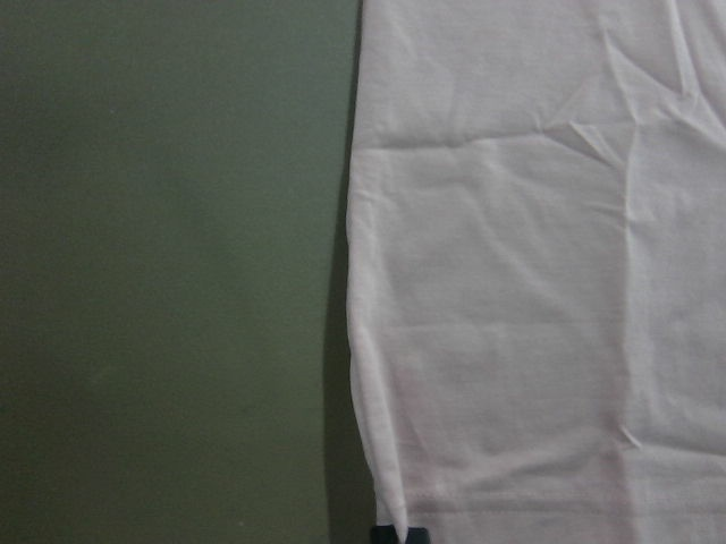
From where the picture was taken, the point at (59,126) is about 15.6cm away.
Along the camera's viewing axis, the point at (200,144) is 16.4cm out.
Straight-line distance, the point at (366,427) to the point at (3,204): 12.6cm.
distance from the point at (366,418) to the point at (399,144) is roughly 9.1cm
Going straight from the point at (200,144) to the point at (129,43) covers 3.8cm.
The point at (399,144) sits 17.8cm from the camera.
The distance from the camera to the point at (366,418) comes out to 16.7cm.
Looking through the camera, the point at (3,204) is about 15.1cm away.
